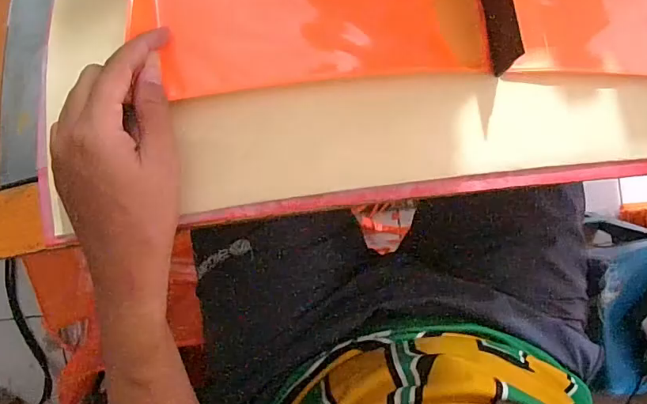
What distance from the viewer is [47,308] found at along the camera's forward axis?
108.6 cm

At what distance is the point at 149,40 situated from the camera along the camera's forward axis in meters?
0.278

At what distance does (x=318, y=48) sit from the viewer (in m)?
0.305

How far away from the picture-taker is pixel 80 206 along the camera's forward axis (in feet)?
0.860

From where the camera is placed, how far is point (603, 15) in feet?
1.008

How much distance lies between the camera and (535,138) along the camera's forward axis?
29.9 cm

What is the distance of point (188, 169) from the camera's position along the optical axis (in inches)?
12.25

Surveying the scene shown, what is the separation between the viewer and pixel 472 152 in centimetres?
30.0

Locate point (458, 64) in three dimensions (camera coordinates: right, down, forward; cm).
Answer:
(8.6, -9.1, 30.2)

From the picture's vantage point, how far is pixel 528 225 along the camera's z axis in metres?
0.430
